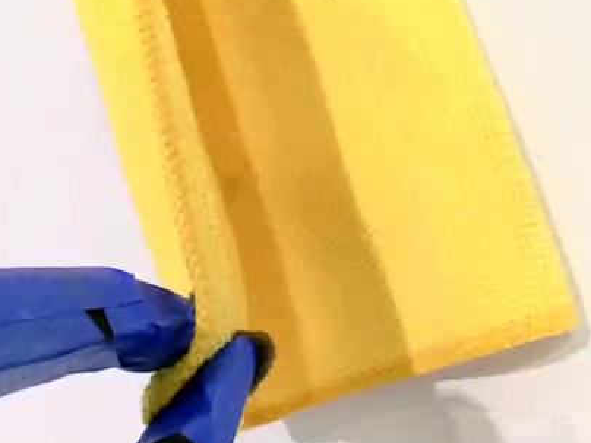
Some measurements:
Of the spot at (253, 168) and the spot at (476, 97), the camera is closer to the spot at (476, 97).
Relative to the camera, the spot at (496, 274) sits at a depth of 16.7 cm.
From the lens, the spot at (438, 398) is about 17.7 cm away.
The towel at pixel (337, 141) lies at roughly 19.0 cm from the camera.
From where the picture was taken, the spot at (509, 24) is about 16.8 cm away.
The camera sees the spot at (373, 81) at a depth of 18.6 cm.
